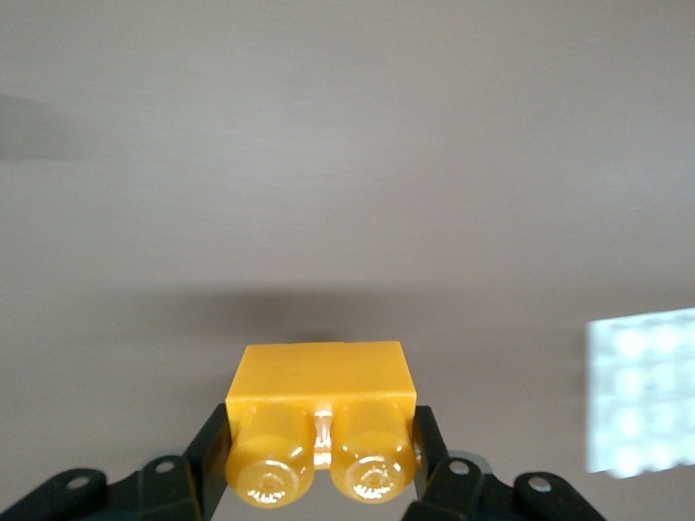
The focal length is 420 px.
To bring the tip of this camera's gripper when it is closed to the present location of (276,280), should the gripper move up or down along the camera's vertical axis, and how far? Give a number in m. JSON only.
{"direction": "up", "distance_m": 0.052}

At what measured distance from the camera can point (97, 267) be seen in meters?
0.26

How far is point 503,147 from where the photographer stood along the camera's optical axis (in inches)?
11.76

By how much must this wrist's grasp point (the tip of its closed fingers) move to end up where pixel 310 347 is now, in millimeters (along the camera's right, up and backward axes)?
(-6, 29, -3)

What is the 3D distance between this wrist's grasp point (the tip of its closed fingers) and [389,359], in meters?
0.04

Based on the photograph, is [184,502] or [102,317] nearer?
[184,502]

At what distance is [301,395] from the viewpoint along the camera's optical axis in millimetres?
137

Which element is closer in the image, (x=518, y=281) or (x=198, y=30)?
(x=198, y=30)

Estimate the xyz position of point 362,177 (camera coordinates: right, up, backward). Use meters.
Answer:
(0.008, 0.059, -0.281)

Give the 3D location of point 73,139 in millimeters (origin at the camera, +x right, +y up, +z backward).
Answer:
(-163, 74, -245)

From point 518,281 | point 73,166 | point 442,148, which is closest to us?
point 73,166

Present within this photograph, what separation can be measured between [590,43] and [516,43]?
0.06 meters

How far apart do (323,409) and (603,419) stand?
301 millimetres

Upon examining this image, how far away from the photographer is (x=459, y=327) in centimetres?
30.7

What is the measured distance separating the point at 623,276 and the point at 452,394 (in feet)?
0.55

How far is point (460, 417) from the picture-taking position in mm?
315

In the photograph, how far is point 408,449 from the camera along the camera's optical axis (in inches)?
5.09

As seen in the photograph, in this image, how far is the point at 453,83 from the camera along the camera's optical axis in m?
0.29

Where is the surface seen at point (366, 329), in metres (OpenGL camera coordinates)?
(0.011, -0.045, -0.293)

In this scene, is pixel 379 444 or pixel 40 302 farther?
pixel 40 302

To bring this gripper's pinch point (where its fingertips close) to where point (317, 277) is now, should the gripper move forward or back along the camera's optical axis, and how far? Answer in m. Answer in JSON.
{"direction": "forward", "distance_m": 0.118}

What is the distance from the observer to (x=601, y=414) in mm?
336

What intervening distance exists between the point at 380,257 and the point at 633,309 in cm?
21.6

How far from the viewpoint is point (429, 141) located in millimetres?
288

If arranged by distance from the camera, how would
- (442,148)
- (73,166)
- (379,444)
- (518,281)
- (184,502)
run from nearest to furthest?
1. (184,502)
2. (379,444)
3. (73,166)
4. (442,148)
5. (518,281)

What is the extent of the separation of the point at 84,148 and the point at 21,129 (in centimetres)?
3.3

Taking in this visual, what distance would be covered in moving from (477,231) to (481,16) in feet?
0.48
